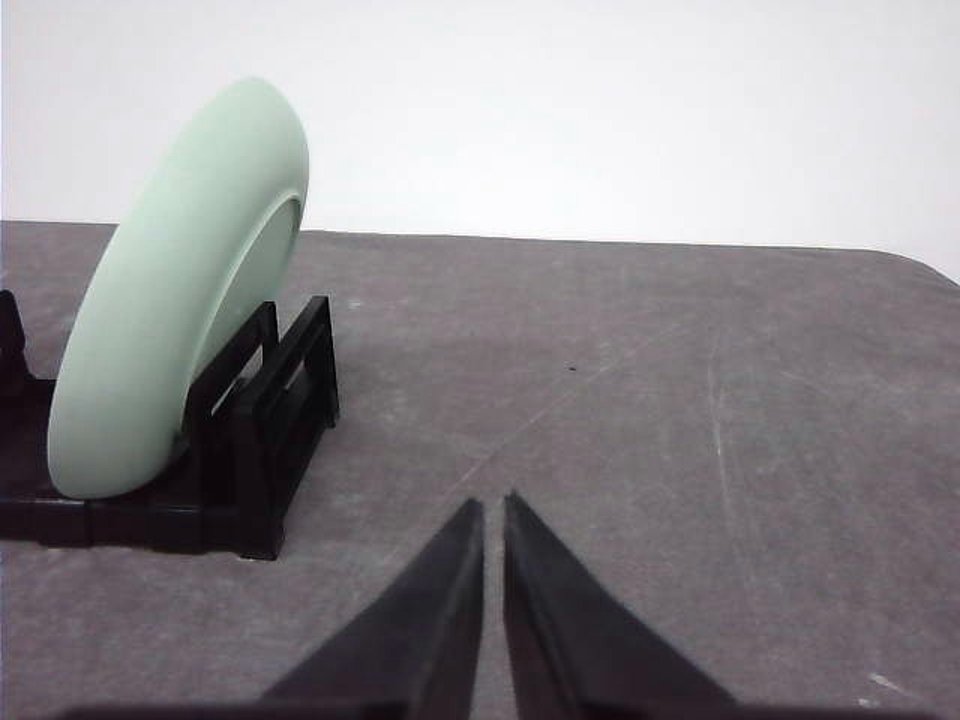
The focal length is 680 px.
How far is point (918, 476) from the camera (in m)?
0.37
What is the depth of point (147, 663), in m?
0.25
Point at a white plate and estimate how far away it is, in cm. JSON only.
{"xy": [201, 248], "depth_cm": 23.4}
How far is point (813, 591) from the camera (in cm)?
29.3
